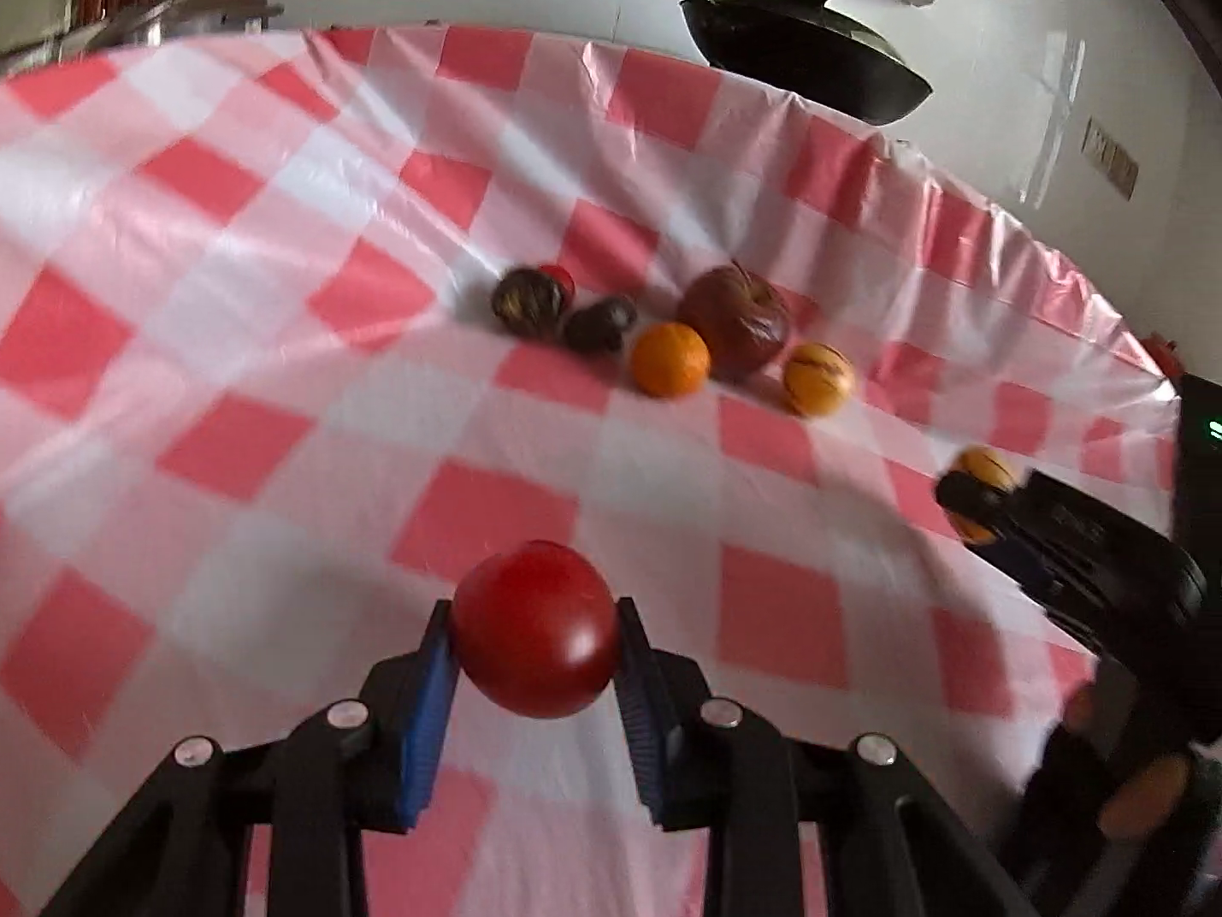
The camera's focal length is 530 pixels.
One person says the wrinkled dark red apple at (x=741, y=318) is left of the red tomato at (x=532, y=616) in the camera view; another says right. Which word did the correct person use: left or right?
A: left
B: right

B

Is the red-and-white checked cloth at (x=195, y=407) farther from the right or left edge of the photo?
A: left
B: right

B

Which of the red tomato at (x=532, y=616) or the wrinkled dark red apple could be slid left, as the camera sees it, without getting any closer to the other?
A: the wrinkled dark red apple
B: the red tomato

B

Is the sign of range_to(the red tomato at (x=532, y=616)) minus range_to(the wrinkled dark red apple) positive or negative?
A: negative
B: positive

A

